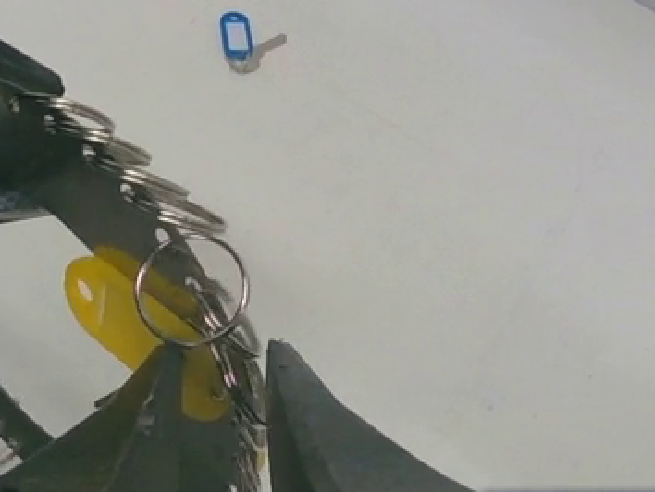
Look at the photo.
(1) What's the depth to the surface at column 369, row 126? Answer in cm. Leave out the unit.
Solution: 53.4
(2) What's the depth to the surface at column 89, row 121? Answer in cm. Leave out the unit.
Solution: 15.1
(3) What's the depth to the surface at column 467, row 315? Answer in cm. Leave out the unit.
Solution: 47.9
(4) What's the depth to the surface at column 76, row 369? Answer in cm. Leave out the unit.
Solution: 40.3
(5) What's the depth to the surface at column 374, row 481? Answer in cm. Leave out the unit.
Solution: 7.9
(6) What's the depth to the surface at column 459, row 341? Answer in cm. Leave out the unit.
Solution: 46.9
